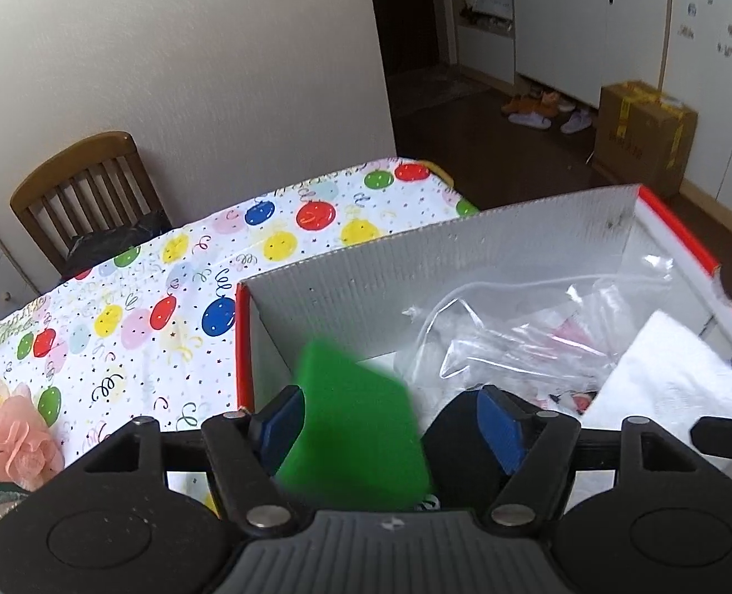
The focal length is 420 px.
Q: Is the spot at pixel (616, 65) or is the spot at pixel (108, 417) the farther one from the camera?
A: spot at pixel (616, 65)
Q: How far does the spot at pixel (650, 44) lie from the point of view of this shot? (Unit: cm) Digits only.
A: 121.0
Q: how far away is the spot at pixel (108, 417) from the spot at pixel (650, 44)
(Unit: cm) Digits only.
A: 206.1
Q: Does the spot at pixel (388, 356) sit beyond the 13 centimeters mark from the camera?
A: yes
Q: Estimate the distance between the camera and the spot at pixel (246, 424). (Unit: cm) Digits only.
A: 10.6
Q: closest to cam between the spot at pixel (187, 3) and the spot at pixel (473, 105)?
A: spot at pixel (187, 3)
